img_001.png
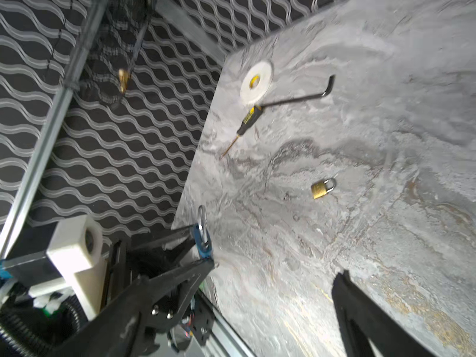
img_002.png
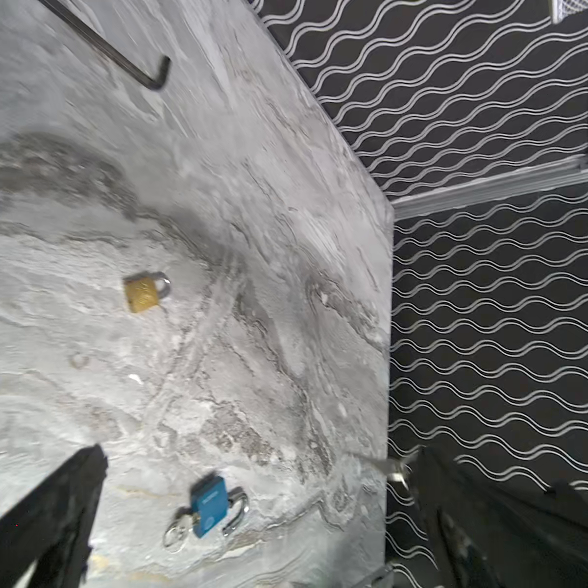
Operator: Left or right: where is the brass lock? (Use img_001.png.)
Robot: right
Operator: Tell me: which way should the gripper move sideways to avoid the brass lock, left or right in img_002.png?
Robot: right
